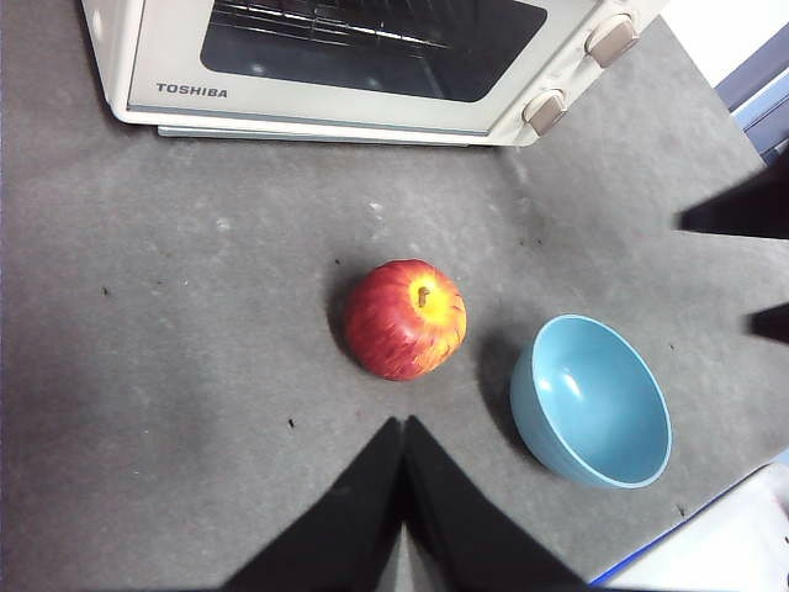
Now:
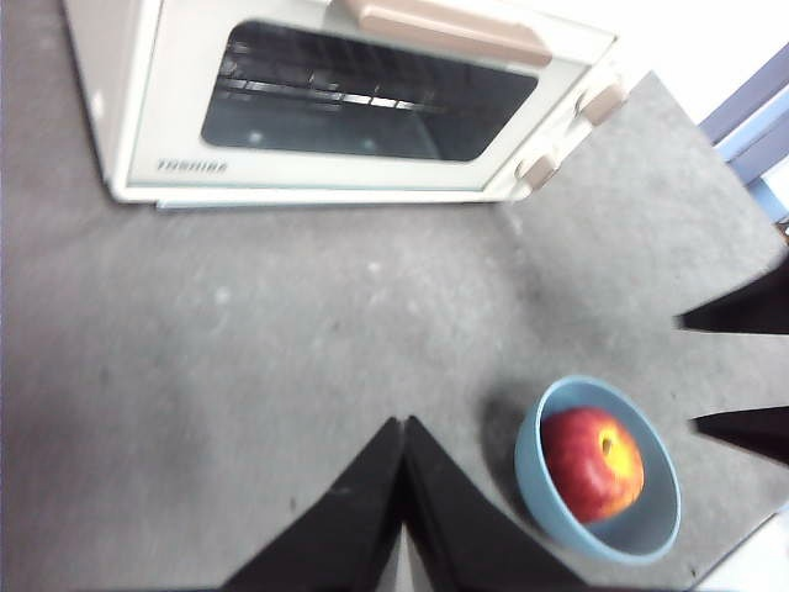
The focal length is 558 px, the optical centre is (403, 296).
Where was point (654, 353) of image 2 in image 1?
[654, 305]
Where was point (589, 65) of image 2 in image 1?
[600, 2]
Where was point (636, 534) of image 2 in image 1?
[629, 464]
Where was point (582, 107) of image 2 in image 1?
[591, 47]
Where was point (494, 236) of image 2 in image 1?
[499, 182]
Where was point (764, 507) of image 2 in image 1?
[757, 457]
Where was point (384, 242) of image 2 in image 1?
[386, 182]
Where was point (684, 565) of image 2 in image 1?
[674, 504]
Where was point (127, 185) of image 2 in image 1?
[128, 107]
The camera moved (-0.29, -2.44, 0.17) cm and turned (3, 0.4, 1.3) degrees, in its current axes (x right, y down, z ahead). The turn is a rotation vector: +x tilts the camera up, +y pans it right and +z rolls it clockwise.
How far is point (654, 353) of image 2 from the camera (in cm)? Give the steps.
Match in image 1: (654, 305)
Lens distortion: small
With the camera's turn undone = (654, 305) rotated by (-3, -0.4, -1.3) degrees = (650, 329)
Disparity in y = 329 − 353 = -24 px
Pixels from centre = 329 − 296 = 33 px
Depth = (focal length × move down − pixels from centre × move ahead) / disparity = (558 × (-2.44) − 33 × 0.17) / (-24) = (-1361.52 − 5.61) / (-24) = -1367.13 / (-24) = 57.0 cm
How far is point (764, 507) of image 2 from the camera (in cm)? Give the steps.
Match in image 1: (757, 457)
Lens distortion: small
With the camera's turn undone = (757, 457) rotated by (-3, -0.4, -1.3) degrees = (761, 480)
Disparity in y = 480 − 507 = -27 px
Pixels from centre = 480 − 296 = 184 px
Depth = (focal length × move down − pixels from centre × move ahead) / disparity = (558 × (-2.44) − 184 × 0.17) / (-27) = (-1361.52 − 31.28) / (-27) = -1392.8 / (-27) = 51.6 cm
